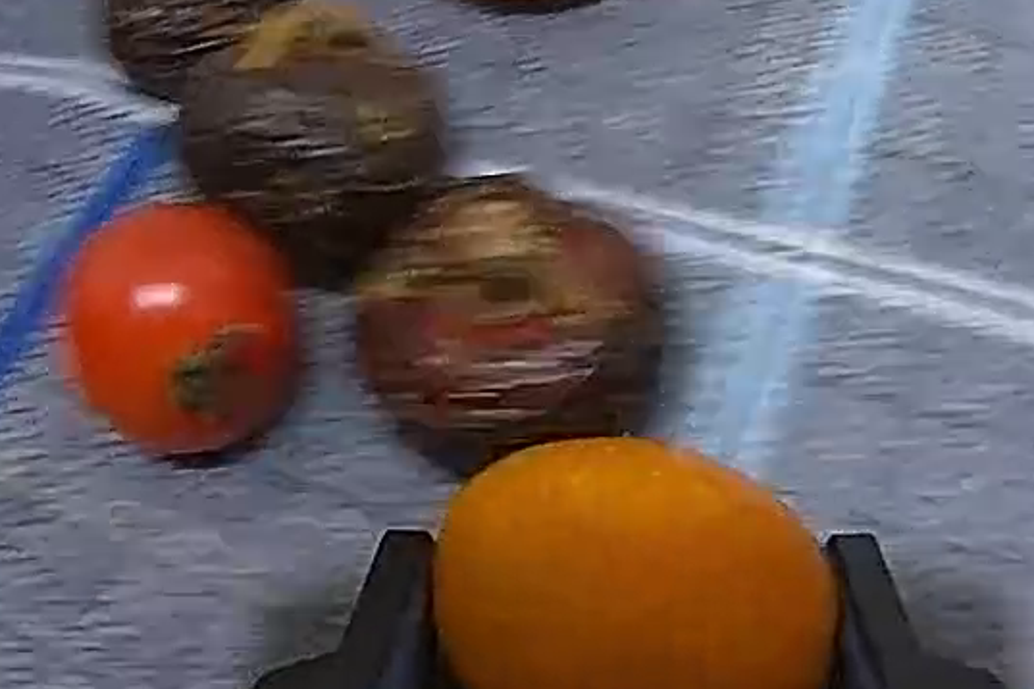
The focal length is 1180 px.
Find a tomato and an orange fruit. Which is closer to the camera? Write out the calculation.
Tomato: at (176, 322), depth ≈ 12.9 cm
Orange fruit: at (634, 616), depth ≈ 9.4 cm
Compare the depths: 9.4 < 12.9
Closer: orange fruit
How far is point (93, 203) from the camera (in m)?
0.175
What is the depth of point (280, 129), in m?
0.142
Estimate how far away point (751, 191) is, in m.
0.169
